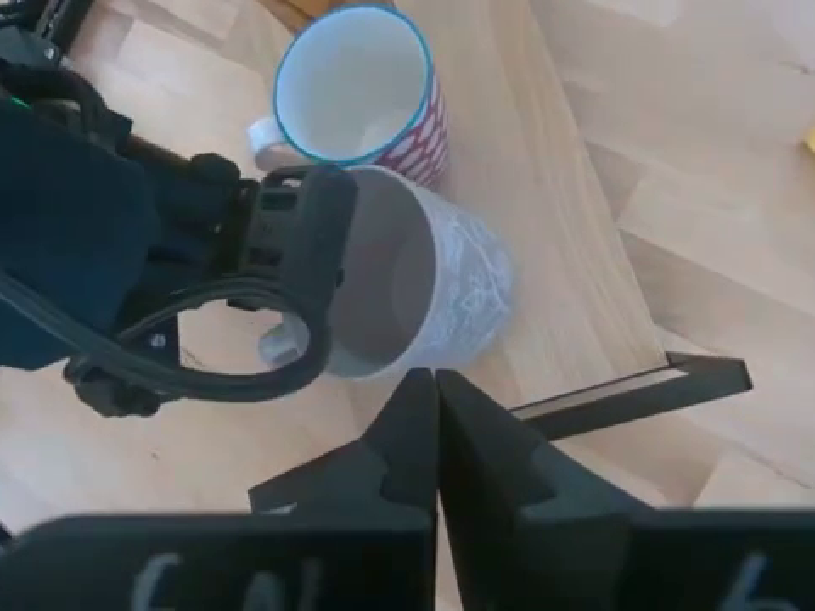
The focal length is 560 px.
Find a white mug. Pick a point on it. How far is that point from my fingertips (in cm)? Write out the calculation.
Where the fingertips would meet: pixel (447, 402), depth ~ 10.9 cm
White mug: pixel (360, 92), depth ~ 28.9 cm
Forward = object depth - fingertip depth = 28.9 - 10.9 = 18.0 cm
Right of the fingertips ~ -2.8 cm
Down from the fingertips ~ -13.1 cm
Distance = sqrt(forward**2 + right**2 + down**2) = sqrt(18.0**2 + (-2.8)**2 + (-13.1)**2) = 22.4 cm
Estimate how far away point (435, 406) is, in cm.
8.8
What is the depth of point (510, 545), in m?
0.065
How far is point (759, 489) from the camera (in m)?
0.337
